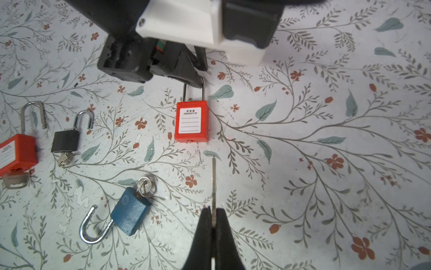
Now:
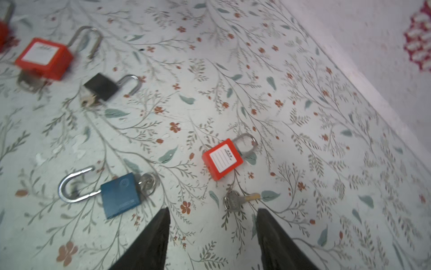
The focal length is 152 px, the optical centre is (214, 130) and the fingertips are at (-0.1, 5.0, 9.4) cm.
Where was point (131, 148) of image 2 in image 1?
[118, 169]
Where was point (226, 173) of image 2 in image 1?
[207, 126]
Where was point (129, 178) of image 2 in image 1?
[127, 194]
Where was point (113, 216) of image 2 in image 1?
[135, 229]
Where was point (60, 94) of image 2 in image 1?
[44, 171]
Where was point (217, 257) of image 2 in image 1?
[244, 201]
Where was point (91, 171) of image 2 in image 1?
[96, 209]
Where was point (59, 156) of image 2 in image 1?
[73, 215]
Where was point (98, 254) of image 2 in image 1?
[144, 263]
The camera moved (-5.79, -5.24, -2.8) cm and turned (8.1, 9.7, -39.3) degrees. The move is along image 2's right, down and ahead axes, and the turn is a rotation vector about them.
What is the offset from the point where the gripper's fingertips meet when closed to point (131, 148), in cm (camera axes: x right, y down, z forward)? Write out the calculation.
Same point in image 1: (118, 169)
Lens distortion: small
Without the rotation = (118, 169) rotated by (-8.1, -9.7, 39.3) degrees = (66, 106)
Disparity in x = 66 − 131 = -65 px
Pixels from centre = 66 − 214 = -148 px
Depth = (focal length × move right − pixels from centre × move ahead) / disparity = (152 × (-5.79) − (-148) × (-2.8)) / (-65) = (-880.08 − 414.4) / (-65) = -1294.48 / (-65) = 19.9 cm
Right of the camera = (x − centre x) × depth / focal length = (131 − 214) × 19.9 / 152 = -10.9 cm
Down from the camera = (y − centre y) × depth / focal length = (148 − 130) × 19.9 / 152 = 2.4 cm
Offset = (right, down, depth) − fingertips = (-10.9, 2.4, 19.9) − (-0.1, 5.0, 9.4) = (-10.8, -2.6, 10.5) cm
If I closed now, would that point be between the fingertips? no
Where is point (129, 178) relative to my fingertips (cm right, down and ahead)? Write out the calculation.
Same point in image 1: (127, 194)
Lens distortion: small
Without the rotation = (127, 194) rotated by (-8.1, -9.7, 39.3) degrees = (51, 135)
Disparity in x = 51 − 129 = -78 px
Pixels from centre = 51 − 214 = -163 px
Depth = (focal length × move right − pixels from centre × move ahead) / disparity = (152 × (-5.79) − (-163) × (-2.8)) / (-78) = (-880.08 − 456.4) / (-78) = -1336.48 / (-78) = 17.1 cm
Right of the camera ≈ -9.5 cm
Down from the camera ≈ 5.2 cm
Offset = (right, down, depth) − fingertips = (-9.5, 5.2, 17.1) − (-0.1, 5.0, 9.4) = (-9.4, 0.2, 7.7) cm
If I closed now, would that point be between the fingertips? no
